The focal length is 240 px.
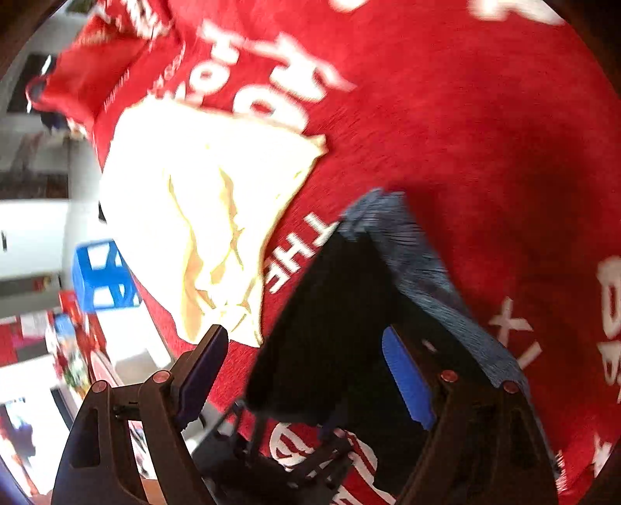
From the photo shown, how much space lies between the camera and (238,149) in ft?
0.822

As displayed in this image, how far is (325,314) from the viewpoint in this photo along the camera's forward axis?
0.195 meters

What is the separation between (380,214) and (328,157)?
0.086 metres

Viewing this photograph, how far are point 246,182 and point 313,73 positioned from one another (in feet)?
0.536

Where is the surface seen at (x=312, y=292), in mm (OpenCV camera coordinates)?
(5, 23, 196)

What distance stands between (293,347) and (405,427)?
158 mm

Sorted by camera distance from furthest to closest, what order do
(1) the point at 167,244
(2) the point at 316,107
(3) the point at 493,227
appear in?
(1) the point at 167,244 → (2) the point at 316,107 → (3) the point at 493,227

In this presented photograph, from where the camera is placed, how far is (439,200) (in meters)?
0.197

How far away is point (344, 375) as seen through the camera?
0.650 feet

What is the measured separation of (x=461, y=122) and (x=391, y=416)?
1.024 ft

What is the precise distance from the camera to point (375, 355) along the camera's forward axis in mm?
203

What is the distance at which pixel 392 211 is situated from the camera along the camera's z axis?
0.192m

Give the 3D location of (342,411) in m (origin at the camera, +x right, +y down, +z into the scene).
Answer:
(0.036, 0.146, 0.203)

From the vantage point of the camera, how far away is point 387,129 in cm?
20.6

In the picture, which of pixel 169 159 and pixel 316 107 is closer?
pixel 316 107

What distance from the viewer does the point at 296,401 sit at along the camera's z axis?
0.592ft
